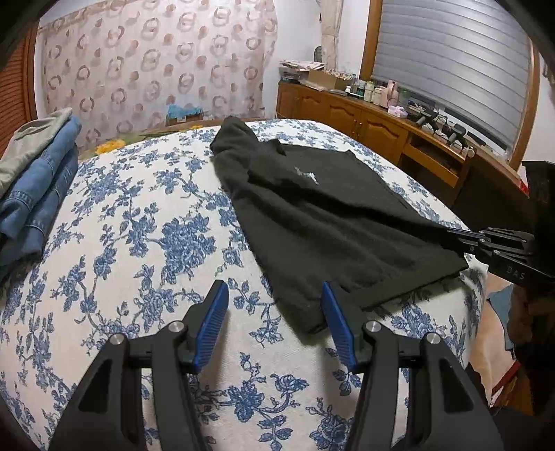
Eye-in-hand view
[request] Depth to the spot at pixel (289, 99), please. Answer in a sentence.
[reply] Relative to the camera, the spot at pixel (289, 99) sits at a depth of 182.1 centimetres.
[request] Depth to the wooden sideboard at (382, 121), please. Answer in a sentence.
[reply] Relative to the camera, the wooden sideboard at (382, 121) sits at a depth of 109.7 centimetres.
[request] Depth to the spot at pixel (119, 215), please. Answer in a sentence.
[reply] Relative to the camera, the spot at pixel (119, 215) sits at a depth of 17.4 centimetres.
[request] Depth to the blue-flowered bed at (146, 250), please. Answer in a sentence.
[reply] Relative to the camera, the blue-flowered bed at (146, 250) sits at a depth of 15.0 centimetres.
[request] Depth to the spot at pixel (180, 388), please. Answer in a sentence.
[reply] Relative to the camera, the spot at pixel (180, 388) sits at a depth of 4.7 centimetres.
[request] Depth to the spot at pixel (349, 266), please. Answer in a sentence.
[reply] Relative to the camera, the spot at pixel (349, 266) sits at a depth of 14.8 centimetres.
